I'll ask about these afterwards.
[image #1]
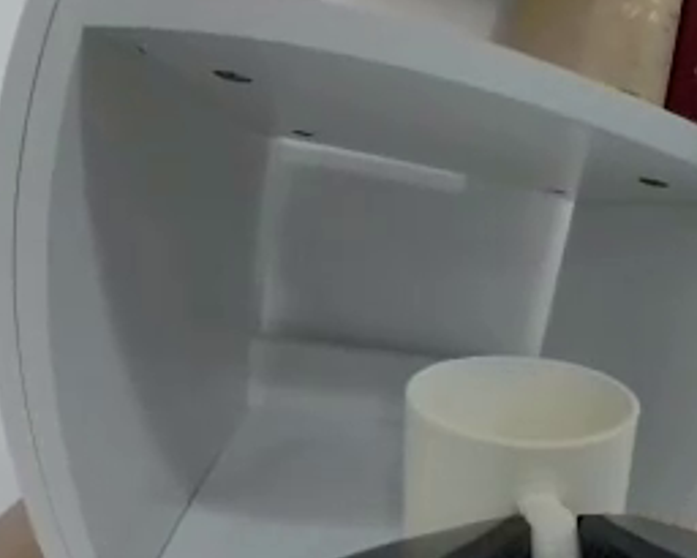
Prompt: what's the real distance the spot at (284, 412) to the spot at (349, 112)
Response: ~27.4cm

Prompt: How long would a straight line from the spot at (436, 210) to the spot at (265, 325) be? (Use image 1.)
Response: Around 18.4cm, point to point.

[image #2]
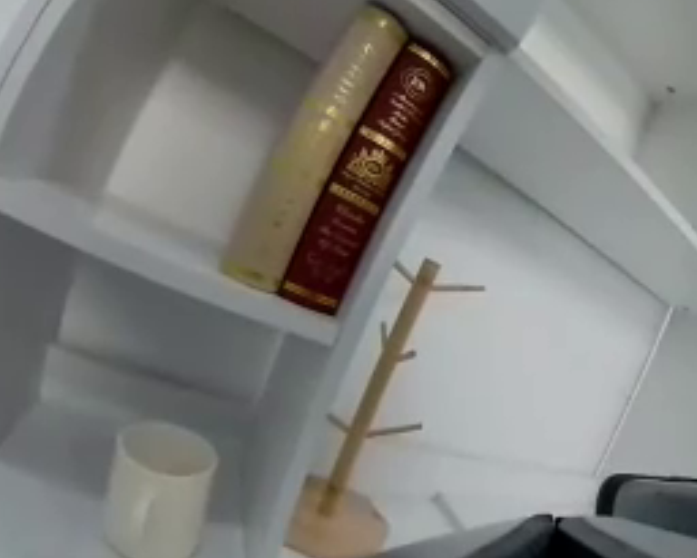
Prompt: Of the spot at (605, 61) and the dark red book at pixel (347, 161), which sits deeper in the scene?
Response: I think the spot at (605, 61).

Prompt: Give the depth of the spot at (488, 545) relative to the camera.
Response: Its depth is about 8.0cm.

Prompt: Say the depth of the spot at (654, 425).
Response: Roughly 63.4cm from the viewpoint.

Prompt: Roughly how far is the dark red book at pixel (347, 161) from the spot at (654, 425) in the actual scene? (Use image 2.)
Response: That's roughly 78.0cm.

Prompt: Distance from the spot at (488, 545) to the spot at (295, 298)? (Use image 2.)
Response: Around 26.1cm, point to point.

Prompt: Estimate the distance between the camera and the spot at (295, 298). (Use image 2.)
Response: The depth is 32.8cm.

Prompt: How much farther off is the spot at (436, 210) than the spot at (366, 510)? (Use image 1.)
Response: About 11.0cm further away.

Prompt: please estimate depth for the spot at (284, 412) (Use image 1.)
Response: 38.0cm from the camera.

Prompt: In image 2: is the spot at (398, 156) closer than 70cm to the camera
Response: Yep.

